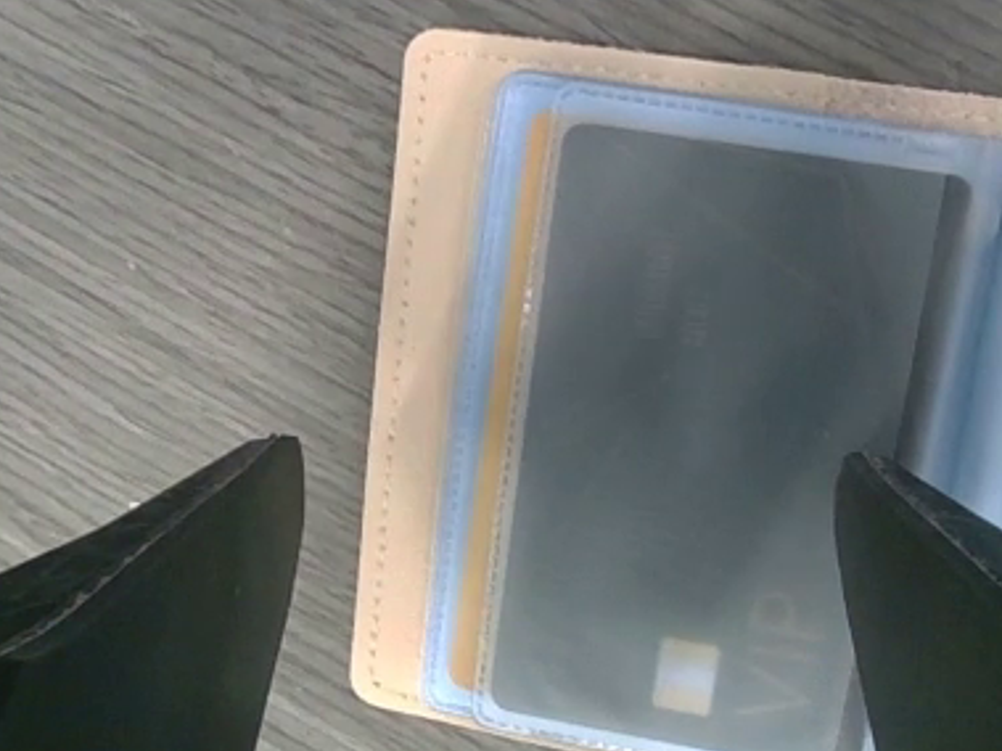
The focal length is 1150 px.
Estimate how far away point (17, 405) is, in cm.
18.5
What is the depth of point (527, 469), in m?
0.168
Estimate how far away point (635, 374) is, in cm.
16.1
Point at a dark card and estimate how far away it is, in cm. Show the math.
Location: (741, 265)
Opposite edges: (676, 741), (765, 153)
Apparent size = sqrt((765 - 676)**2 + (741 - 153)**2) = 595 px
Real size ~ 8.5 cm
Distance from the camera = focal length * real size / apparent size = 1150 * 8.5 / 595 = 16.4 cm
